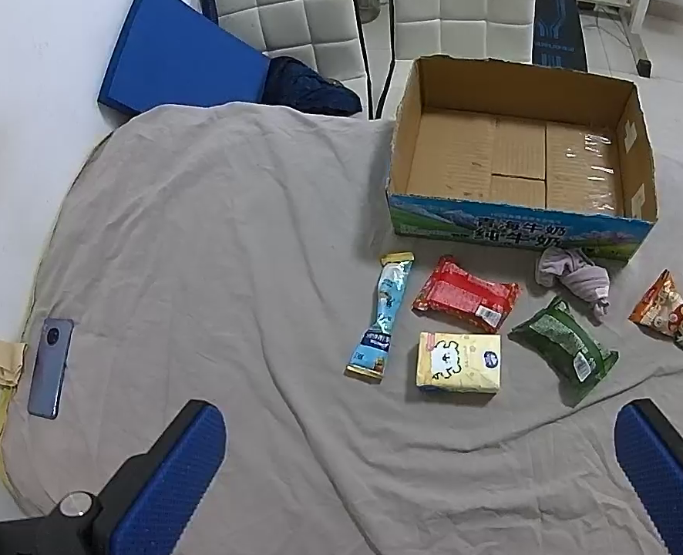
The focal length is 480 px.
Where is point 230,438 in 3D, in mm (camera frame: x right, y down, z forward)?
(-110, 154, 432)

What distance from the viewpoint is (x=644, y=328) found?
1.369ft

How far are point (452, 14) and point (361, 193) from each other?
738mm

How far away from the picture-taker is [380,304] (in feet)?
1.554

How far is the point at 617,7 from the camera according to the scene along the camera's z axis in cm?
169.0

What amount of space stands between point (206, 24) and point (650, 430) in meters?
0.998

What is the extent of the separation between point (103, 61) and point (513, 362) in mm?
794

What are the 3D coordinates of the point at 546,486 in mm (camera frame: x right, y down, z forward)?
(177, 190, 366)

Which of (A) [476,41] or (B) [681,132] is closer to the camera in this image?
(A) [476,41]

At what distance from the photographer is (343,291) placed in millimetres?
494

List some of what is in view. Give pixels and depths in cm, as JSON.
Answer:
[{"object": "orange snack bag", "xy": [667, 308], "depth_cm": 41.7}, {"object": "open cardboard box", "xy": [523, 149], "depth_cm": 54.5}, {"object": "blue phone", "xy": [47, 368], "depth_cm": 49.7}, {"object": "red packet", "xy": [465, 293], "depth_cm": 46.2}, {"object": "yellow tissue pack", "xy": [459, 362], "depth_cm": 42.5}, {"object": "crumpled grey sock", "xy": [575, 277], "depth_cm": 44.3}]

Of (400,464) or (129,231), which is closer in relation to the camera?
(400,464)

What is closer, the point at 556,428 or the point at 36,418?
the point at 556,428

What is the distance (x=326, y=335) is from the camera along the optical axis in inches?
18.58

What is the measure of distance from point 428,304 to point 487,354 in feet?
0.260

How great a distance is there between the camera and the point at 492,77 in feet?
1.735

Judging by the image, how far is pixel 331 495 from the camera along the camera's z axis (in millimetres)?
393

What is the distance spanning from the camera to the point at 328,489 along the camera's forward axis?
39.6cm
